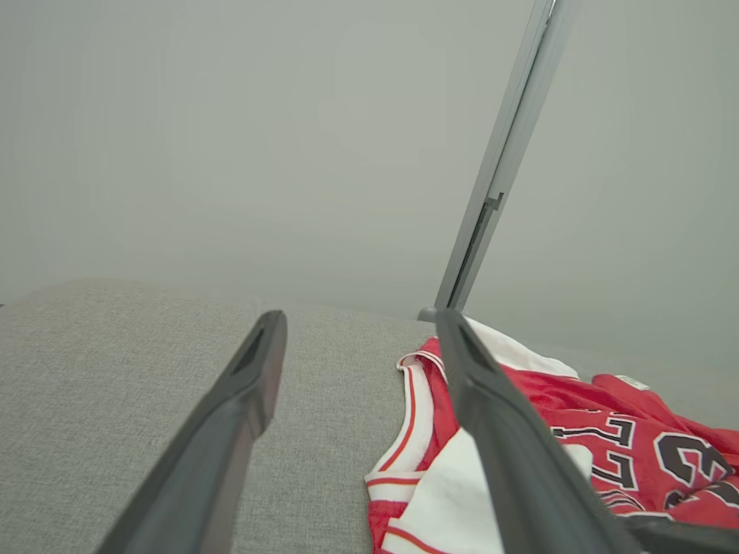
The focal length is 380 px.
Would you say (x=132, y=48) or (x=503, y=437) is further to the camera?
(x=132, y=48)

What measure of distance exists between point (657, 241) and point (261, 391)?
3.082 ft

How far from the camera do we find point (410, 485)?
222 mm

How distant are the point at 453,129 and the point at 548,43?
0.202 m

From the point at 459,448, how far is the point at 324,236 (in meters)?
0.555

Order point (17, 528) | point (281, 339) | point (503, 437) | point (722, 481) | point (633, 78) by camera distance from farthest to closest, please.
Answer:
1. point (633, 78)
2. point (722, 481)
3. point (17, 528)
4. point (281, 339)
5. point (503, 437)

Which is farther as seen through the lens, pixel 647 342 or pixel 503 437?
pixel 647 342

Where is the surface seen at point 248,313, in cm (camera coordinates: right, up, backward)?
(-13.1, -3.9, -40.7)

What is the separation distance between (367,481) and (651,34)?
2.695 ft

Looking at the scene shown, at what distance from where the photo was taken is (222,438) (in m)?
0.064

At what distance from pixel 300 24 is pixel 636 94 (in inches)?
23.08

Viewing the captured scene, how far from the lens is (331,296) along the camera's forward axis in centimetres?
79.7

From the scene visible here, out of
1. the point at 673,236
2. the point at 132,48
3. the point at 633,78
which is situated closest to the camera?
the point at 132,48

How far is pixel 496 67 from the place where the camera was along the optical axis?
642 mm

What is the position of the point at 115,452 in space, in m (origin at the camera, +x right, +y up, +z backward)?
(-0.153, -0.105, -0.218)

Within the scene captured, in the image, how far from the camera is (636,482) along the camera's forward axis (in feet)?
0.851

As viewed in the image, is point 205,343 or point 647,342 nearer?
point 205,343

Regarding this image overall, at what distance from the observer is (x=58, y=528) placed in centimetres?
17.4

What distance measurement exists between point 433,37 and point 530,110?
212 millimetres

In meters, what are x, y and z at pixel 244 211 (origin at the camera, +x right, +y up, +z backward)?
(-0.234, 0.123, -0.715)

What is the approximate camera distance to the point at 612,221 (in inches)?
29.86

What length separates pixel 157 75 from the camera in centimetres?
61.4

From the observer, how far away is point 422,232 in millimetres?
753
